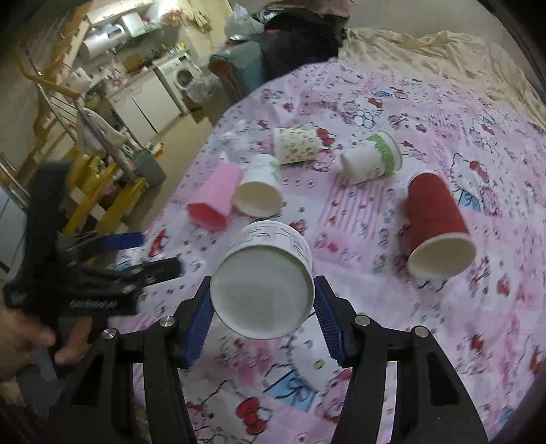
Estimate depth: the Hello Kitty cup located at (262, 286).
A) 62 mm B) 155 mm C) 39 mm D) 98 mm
D

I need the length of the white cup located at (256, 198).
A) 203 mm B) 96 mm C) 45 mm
B

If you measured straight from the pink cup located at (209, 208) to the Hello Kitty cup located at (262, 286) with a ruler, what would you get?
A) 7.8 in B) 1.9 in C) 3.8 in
A

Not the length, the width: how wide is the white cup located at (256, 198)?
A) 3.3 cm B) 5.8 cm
B

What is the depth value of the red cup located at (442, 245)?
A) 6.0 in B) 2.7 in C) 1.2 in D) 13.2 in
A

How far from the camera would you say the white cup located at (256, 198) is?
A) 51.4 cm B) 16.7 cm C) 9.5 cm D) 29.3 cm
D

